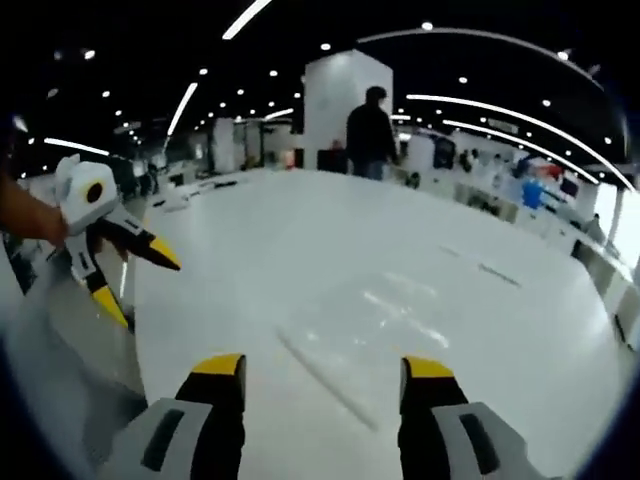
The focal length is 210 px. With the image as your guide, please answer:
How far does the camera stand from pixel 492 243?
46.0 cm

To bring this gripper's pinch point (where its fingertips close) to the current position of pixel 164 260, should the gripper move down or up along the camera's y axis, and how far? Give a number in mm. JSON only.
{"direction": "up", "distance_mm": 48}

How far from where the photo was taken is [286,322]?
0.245 metres

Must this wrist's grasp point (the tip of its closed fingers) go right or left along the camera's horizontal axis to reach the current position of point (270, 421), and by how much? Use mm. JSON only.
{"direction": "left", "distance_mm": 55}

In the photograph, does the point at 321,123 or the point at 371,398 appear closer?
the point at 371,398

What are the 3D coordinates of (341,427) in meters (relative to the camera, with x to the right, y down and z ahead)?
(0.018, 0.149, 0.137)

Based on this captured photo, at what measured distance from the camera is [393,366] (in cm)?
19.2

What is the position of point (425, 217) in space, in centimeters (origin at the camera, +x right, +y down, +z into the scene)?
(32.2, -11.3, 58.9)

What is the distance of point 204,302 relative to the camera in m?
0.262

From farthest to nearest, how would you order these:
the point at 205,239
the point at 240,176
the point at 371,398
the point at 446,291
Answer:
the point at 240,176 > the point at 205,239 > the point at 446,291 > the point at 371,398

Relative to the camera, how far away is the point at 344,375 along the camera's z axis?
7.31 inches

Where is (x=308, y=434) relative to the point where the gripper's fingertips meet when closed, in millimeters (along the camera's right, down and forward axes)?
(-22, 97, 3)

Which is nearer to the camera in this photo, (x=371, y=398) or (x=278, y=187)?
(x=371, y=398)

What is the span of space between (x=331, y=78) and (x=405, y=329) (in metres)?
3.141

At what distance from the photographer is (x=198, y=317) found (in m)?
0.238

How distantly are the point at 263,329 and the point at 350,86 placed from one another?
289.2cm

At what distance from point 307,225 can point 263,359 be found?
346mm

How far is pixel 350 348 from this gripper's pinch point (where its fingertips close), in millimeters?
102

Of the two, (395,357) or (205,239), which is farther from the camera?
(205,239)

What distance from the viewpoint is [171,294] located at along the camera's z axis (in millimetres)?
267

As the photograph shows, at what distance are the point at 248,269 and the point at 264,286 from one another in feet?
0.179

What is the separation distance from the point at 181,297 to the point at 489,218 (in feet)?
3.358

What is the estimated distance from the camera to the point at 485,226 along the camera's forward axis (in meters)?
0.582

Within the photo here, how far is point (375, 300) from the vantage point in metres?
0.282

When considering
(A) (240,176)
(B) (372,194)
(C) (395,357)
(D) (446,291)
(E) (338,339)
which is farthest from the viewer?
(A) (240,176)

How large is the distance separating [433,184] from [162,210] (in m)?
2.368

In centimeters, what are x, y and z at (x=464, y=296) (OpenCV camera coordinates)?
(23.3, 6.8, 28.1)
